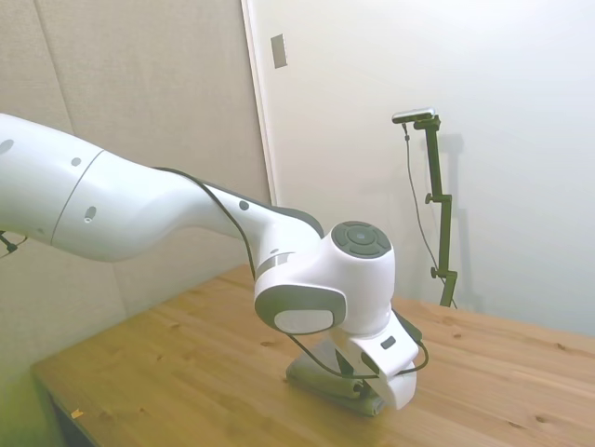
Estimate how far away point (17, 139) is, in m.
0.320
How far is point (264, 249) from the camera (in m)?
0.484
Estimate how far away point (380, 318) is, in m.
0.466
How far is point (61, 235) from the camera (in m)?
0.335
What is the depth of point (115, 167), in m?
0.356
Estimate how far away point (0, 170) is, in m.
0.311
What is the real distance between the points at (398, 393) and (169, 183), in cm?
38.3
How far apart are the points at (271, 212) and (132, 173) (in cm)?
19.7
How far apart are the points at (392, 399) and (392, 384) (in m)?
0.041
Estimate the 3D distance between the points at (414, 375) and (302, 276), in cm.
21.2
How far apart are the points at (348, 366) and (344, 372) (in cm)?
1.4
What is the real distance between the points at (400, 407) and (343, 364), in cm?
14.0
